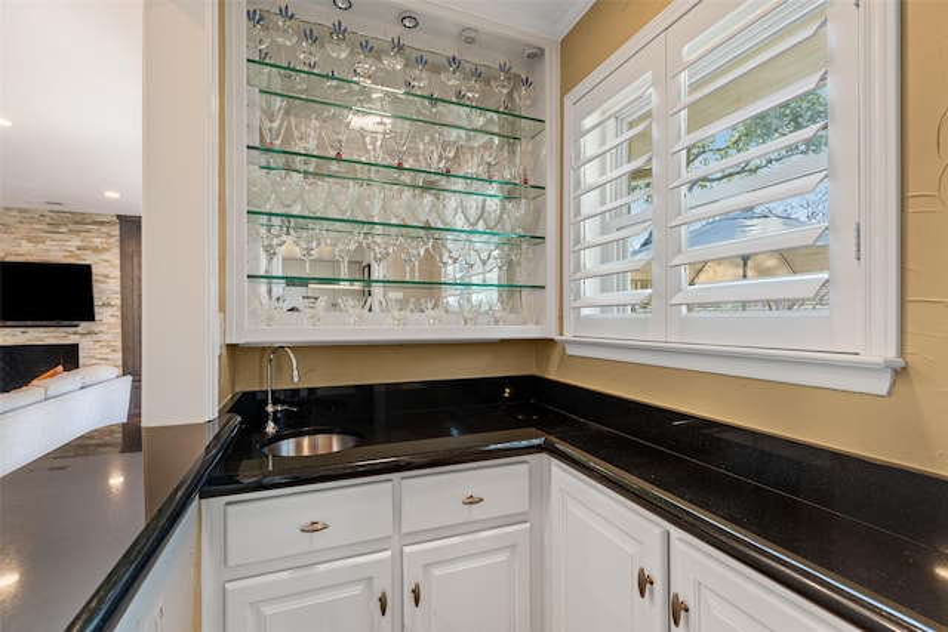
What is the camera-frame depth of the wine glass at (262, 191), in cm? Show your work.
Edge pixels: (260, 168), (260, 210)
Actual size parallel to the image plane ≈ 15.1 cm
Apparent size = 210 - 168 = 42 px
Focal length ≈ 450 px
Depth = focal length × actual size / apparent size = 450 × 15.1 / 42 = 161.8 cm
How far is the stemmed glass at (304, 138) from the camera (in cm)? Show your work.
Edge pixels: (305, 108), (305, 170)
Actual size parallel to the image plane ≈ 23.7 cm
Apparent size = 170 - 108 = 62 px
Depth = focal length × actual size / apparent size = 450 × 23.7 / 62 = 172.0 cm
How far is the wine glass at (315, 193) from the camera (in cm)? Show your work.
Edge pixels: (314, 176), (314, 215)
Actual size parallel to the image plane ≈ 14.6 cm
Apparent size = 215 - 176 = 39 px
Depth = focal length × actual size / apparent size = 450 × 14.6 / 39 = 168.5 cm
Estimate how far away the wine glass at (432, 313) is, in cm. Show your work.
Edge pixels: (428, 297), (433, 326)
Actual size parallel to the image plane ≈ 12.3 cm
Apparent size = √((433 - 428)² + (326 - 297)²) = 29 px
Depth = focal length × actual size / apparent size = 450 × 12.3 / 29 = 190.9 cm
